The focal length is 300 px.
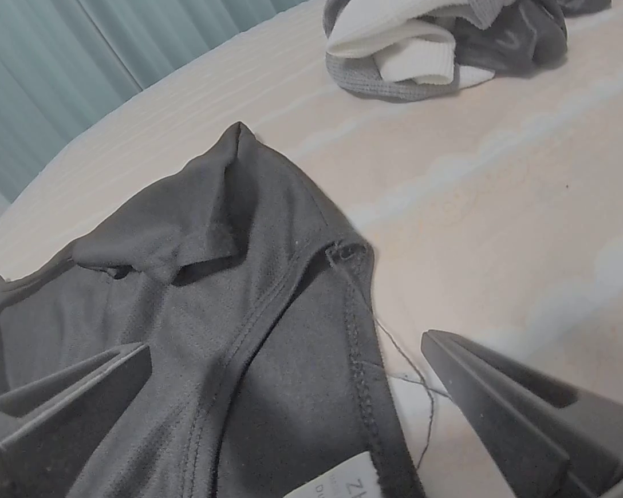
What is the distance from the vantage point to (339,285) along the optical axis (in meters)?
0.110

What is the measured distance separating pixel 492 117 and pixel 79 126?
199.6 cm

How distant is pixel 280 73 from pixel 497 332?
0.340 metres

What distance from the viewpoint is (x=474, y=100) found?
0.152m

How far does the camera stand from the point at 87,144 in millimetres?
686

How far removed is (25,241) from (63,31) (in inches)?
55.94

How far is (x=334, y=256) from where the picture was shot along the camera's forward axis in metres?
0.117

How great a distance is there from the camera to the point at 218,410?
101 millimetres

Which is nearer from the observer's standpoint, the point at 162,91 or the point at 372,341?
the point at 372,341

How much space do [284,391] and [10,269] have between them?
47.8 cm

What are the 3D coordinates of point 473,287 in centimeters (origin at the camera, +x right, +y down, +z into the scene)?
(5.5, 1.4, 9.7)

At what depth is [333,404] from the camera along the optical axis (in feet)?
0.293

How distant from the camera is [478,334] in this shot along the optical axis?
0.087 metres

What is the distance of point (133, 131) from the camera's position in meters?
0.470

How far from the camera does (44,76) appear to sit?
41.72 inches

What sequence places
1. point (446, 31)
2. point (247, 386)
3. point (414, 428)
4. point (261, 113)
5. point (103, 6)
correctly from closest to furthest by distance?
1. point (414, 428)
2. point (247, 386)
3. point (446, 31)
4. point (261, 113)
5. point (103, 6)

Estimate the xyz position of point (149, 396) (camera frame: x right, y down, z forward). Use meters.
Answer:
(-0.068, 0.067, 0.114)

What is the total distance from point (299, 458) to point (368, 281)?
2.47 inches

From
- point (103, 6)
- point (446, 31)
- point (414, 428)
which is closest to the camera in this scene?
point (414, 428)

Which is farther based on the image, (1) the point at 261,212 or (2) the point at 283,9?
(2) the point at 283,9

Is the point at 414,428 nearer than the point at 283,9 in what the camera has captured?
Yes

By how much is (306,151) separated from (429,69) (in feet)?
0.303

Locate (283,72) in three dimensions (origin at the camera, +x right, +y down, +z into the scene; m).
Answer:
(-0.031, -0.208, 0.313)
